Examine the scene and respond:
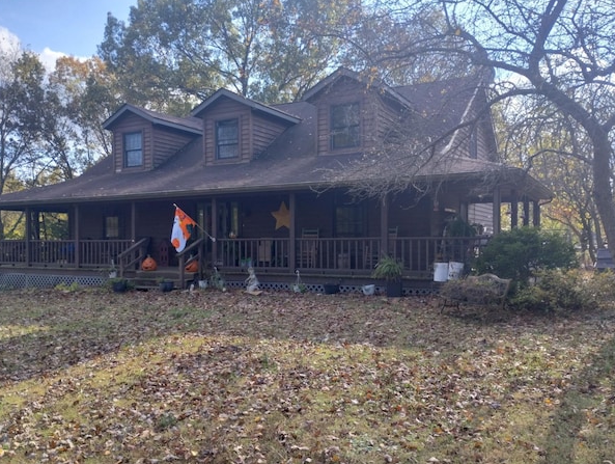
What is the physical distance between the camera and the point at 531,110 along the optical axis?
10.4 metres

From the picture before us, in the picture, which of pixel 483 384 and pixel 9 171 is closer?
pixel 483 384

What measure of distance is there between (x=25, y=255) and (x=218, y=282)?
8.89m

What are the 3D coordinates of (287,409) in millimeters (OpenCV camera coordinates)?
(-210, 1890, 5868)

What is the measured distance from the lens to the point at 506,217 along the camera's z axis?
33061 mm

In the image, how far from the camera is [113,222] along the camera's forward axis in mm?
21645

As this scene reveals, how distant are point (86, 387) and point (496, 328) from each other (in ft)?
21.5

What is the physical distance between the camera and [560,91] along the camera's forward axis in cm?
955

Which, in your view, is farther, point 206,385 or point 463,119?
point 463,119

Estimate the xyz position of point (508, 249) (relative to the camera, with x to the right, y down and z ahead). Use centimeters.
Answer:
(407, 36, 1121)

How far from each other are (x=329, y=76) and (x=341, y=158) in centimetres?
236

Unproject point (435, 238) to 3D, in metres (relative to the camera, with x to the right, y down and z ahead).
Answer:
(3.10, 0.15, 13.45)

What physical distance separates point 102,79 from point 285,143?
861 inches

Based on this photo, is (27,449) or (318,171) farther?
(318,171)

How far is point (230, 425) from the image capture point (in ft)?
18.2

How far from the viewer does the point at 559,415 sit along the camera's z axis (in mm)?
5402

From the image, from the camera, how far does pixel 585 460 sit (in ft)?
14.7

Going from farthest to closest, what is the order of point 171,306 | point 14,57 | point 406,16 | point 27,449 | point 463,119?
point 14,57 → point 463,119 → point 171,306 → point 406,16 → point 27,449

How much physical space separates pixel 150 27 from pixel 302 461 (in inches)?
1320

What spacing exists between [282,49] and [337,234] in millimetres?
16053

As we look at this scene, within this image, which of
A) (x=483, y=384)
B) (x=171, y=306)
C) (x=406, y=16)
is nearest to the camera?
(x=483, y=384)

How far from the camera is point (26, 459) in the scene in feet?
16.4

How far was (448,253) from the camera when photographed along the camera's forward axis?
13963 mm
